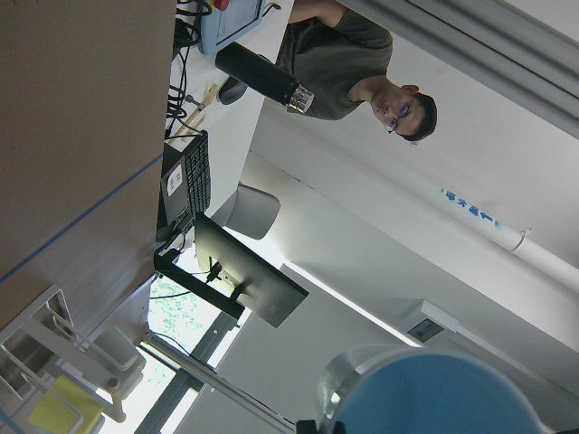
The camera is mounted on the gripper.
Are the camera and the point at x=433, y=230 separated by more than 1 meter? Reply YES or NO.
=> YES
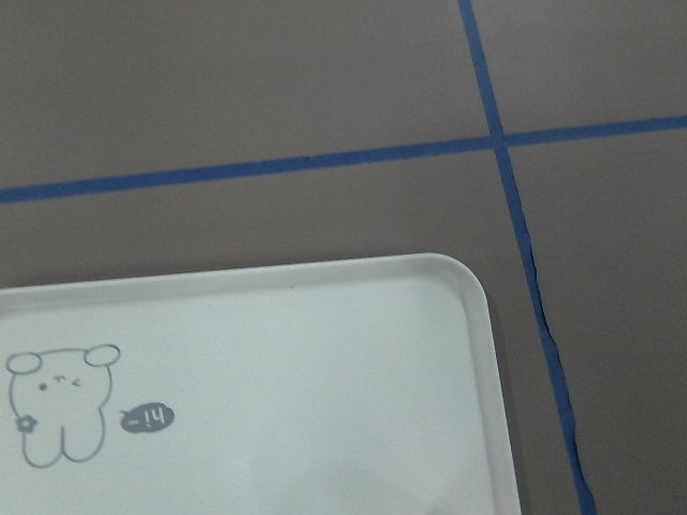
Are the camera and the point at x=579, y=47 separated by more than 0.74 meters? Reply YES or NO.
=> NO
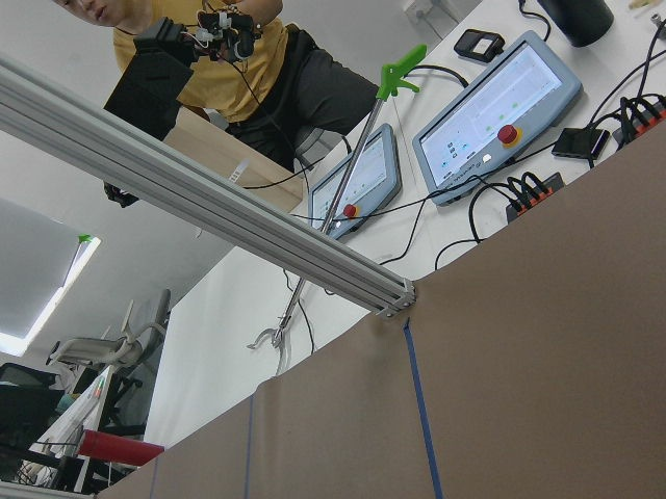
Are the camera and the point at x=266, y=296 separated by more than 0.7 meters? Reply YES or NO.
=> YES
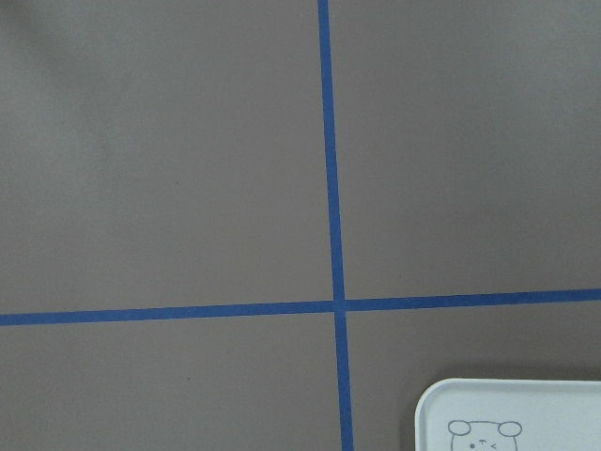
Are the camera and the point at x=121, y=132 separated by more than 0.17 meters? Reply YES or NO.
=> YES
